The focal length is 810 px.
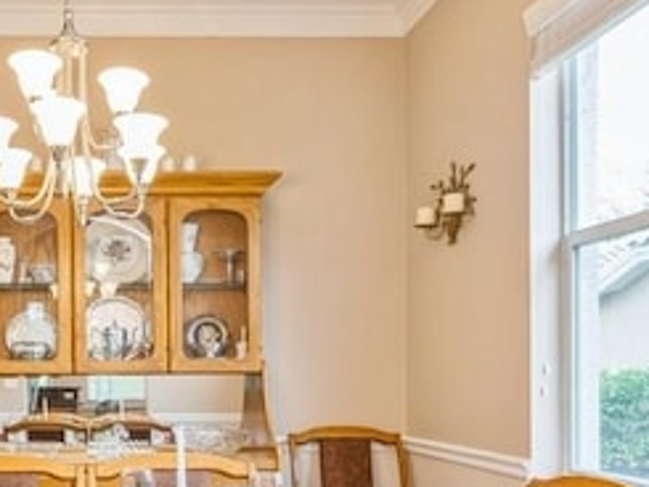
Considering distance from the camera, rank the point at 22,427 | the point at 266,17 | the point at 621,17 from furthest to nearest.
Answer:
the point at 266,17
the point at 22,427
the point at 621,17

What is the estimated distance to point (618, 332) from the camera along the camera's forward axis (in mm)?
2629

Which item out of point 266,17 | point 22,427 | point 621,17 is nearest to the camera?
point 621,17

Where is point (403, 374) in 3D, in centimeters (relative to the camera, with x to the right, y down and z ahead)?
(34, 60, 381)

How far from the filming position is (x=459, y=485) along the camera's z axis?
323cm

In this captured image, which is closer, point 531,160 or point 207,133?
point 531,160

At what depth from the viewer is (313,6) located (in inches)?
153

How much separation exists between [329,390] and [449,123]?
1.22 m

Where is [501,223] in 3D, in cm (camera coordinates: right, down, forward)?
(57, -5, 306)

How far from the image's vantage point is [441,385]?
3.45 metres

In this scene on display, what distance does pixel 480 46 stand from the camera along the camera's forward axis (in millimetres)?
3315

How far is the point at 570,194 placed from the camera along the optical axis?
286cm

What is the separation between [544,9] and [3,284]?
2.20 metres

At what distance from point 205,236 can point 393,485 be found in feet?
4.55

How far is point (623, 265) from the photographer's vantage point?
8.62 ft

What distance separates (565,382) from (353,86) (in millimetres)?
1776

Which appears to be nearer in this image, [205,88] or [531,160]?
[531,160]

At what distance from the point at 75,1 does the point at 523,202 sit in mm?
2036

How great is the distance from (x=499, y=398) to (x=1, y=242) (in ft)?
6.75

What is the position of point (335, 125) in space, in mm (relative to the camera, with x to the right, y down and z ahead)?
(17, -518, 3916)

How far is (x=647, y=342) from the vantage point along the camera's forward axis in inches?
98.5

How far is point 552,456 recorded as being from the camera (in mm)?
2748

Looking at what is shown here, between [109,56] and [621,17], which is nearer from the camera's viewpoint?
[621,17]
